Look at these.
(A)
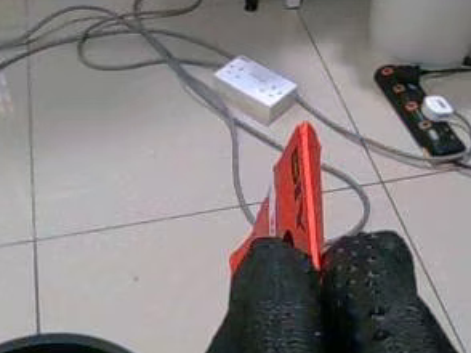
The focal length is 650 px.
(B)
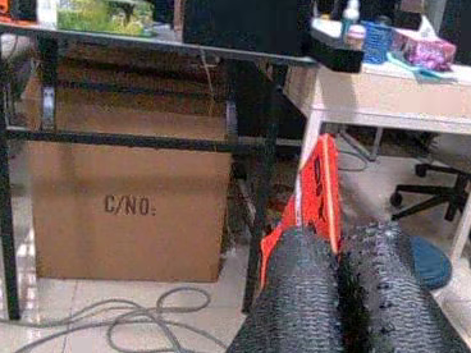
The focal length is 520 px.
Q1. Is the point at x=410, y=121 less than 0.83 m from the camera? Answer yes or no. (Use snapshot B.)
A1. No.

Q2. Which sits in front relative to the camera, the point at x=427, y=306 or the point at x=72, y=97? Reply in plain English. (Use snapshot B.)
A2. The point at x=427, y=306 is closer.

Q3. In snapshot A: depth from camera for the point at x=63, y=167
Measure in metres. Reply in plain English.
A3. Maybe 1.077 m.

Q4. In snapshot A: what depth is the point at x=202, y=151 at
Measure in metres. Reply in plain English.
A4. About 1.096 m from the camera.

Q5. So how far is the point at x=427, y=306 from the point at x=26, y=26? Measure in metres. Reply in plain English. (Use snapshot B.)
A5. The distance is about 1.106 m.

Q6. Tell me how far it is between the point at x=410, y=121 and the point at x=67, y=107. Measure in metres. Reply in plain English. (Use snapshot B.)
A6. My estimate is 0.813 m.

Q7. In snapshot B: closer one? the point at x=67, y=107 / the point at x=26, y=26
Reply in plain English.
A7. The point at x=26, y=26 is the nearer one.

